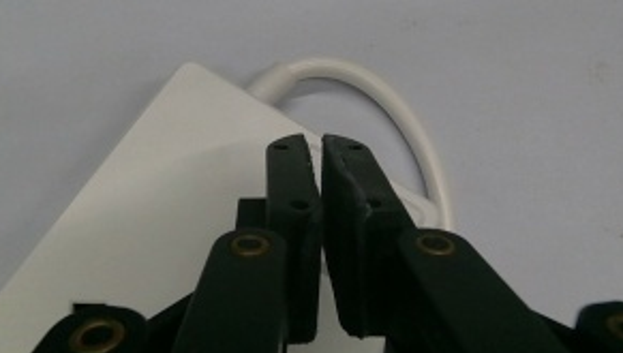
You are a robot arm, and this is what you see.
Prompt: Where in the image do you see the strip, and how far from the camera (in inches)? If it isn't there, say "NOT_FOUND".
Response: column 150, row 225, 4.5 in

